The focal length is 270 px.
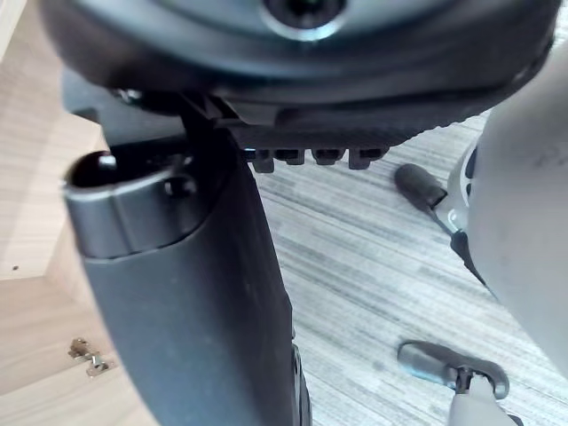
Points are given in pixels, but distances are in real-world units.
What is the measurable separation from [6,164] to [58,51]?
660mm

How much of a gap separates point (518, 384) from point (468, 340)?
0.363ft

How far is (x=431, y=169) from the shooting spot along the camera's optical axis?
0.535 metres

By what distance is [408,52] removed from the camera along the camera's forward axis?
43 mm

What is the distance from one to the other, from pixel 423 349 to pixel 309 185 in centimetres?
40.7

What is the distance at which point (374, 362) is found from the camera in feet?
1.839

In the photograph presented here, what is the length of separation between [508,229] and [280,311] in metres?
0.141

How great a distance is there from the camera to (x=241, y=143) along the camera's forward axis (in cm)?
8.6

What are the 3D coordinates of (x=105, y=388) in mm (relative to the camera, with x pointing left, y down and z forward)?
(341, 314, 493)

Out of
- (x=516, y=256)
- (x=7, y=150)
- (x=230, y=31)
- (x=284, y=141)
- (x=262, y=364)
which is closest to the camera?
(x=230, y=31)

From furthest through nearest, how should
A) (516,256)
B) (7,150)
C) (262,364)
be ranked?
1. (7,150)
2. (516,256)
3. (262,364)

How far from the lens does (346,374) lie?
577 millimetres

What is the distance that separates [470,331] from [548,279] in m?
0.488

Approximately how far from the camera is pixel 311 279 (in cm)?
60.3

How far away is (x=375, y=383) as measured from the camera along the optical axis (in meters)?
0.558

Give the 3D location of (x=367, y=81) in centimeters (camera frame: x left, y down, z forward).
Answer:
(-1.4, -2.4, 4.7)

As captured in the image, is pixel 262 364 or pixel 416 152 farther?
pixel 416 152

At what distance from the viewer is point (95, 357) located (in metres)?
0.536

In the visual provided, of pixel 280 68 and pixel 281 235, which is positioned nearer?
pixel 280 68

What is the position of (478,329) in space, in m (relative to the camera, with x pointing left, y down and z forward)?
(-0.358, 0.210, 0.507)

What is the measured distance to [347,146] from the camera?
0.314ft

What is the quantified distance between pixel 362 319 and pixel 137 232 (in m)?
0.593
